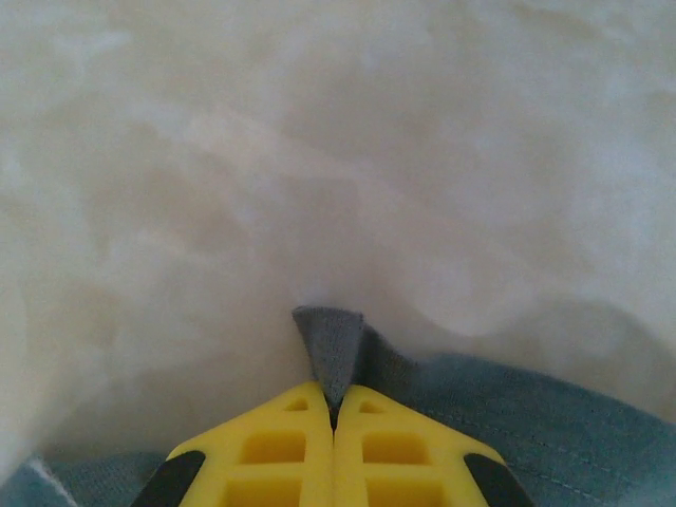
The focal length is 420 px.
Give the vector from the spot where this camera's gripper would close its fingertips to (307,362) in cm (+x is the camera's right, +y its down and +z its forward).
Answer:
(-0.6, -1.0, 0.4)

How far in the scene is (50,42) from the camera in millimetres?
87

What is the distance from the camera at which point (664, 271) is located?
103 millimetres

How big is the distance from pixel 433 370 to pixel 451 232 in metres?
0.033

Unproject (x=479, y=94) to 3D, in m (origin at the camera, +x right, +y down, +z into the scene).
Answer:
(0.034, -0.038, 0.096)

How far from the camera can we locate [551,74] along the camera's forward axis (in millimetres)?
97

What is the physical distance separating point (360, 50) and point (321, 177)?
0.030 m

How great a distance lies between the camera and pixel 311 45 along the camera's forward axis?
92 millimetres

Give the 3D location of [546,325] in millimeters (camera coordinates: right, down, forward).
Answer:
(53, 17, 102)

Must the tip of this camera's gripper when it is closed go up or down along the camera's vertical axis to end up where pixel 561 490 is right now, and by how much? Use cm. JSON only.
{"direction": "down", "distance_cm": 2.2}

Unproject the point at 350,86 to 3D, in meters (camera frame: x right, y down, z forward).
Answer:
(0.004, -0.038, 0.093)

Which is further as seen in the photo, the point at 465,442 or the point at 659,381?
the point at 659,381

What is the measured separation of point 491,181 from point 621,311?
47 millimetres

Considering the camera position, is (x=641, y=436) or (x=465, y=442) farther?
(x=641, y=436)

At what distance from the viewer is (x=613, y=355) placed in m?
0.104

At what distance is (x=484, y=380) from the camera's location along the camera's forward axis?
0.323ft

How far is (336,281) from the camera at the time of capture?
0.097 metres

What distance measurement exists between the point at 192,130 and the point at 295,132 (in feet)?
0.074

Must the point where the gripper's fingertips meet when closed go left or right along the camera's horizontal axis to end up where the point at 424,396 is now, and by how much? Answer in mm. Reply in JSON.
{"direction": "right", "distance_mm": 21}

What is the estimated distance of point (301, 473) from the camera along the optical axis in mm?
59

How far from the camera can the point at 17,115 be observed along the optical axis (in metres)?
0.088

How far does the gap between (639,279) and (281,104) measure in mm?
97

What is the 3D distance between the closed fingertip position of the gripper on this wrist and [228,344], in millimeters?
28

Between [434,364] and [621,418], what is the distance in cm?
4.8

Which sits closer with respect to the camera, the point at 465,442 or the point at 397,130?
the point at 465,442
